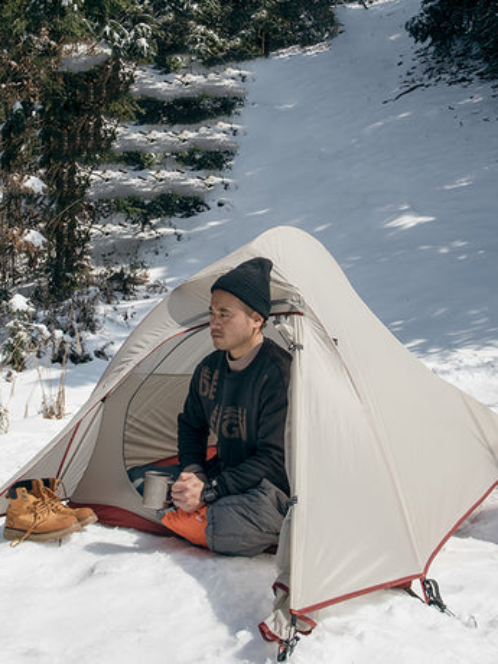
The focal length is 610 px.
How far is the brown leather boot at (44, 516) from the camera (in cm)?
310.4
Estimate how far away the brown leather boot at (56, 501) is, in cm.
325.7
